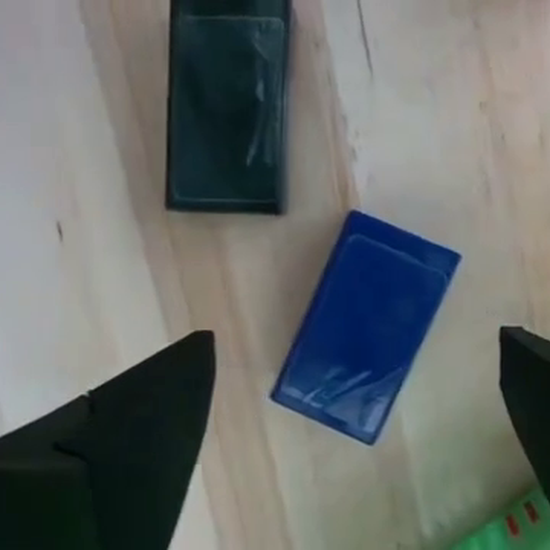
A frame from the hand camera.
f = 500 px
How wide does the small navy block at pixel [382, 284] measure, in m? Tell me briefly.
The width across the small navy block at pixel [382, 284] works out to 0.034 meters.
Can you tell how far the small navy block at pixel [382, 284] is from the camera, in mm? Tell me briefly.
The depth of the small navy block at pixel [382, 284] is 144 millimeters.
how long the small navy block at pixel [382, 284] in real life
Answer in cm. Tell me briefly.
Along its longest axis, the small navy block at pixel [382, 284] measures 6.1 centimeters.
